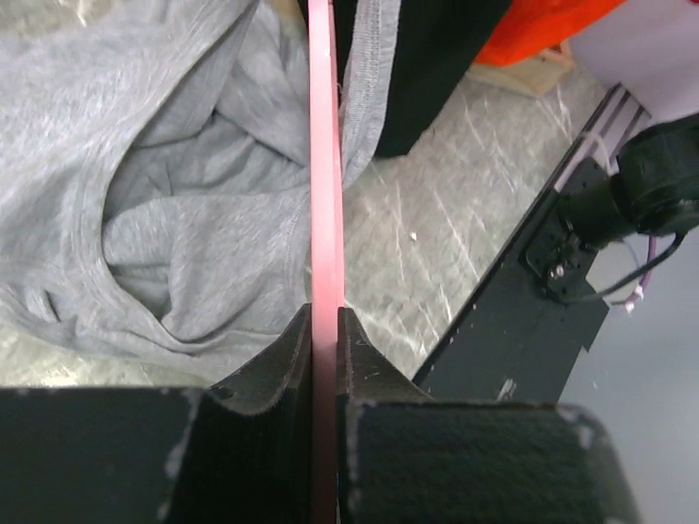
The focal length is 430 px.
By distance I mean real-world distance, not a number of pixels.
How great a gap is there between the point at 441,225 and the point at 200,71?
236 mm

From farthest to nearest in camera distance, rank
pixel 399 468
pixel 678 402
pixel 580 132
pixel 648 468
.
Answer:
pixel 580 132
pixel 678 402
pixel 648 468
pixel 399 468

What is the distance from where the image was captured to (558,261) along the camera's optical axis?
42.3 centimetres

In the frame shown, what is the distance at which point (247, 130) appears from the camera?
29.9 cm

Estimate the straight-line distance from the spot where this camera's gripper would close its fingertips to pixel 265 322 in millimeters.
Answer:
160

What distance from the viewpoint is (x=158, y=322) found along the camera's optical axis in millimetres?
243

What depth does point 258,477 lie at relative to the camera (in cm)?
5.3

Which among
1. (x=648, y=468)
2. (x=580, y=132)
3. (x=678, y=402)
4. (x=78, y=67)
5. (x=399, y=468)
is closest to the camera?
(x=399, y=468)

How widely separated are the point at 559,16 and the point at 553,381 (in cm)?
31.3

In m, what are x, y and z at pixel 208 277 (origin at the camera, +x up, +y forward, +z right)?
(-0.008, 0.274, -0.090)

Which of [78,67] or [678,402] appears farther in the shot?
[678,402]

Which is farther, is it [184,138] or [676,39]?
[676,39]

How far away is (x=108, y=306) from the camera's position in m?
0.244

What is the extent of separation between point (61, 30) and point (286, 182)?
0.195m

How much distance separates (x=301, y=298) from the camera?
0.315 meters

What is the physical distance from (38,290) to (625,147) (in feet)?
1.518

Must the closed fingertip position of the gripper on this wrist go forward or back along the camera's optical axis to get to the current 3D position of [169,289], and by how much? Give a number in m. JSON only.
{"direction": "forward", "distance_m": 0.100}

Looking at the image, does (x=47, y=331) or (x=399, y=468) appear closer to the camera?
(x=399, y=468)

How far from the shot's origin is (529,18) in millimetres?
361

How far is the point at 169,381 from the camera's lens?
0.265 metres

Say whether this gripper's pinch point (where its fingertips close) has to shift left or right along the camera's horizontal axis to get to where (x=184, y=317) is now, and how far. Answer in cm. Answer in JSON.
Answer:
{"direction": "left", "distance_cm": 9.2}

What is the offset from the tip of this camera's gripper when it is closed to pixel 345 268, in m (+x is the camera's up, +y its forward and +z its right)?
(0.015, 0.190, 0.004)

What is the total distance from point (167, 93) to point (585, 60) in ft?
1.980

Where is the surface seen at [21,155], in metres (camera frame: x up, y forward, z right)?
(0.063, 0.244, -0.188)

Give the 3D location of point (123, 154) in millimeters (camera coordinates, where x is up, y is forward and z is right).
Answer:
(66, 254, -134)

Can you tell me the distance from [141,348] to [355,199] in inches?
7.95

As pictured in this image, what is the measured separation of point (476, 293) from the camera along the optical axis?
15.27 inches
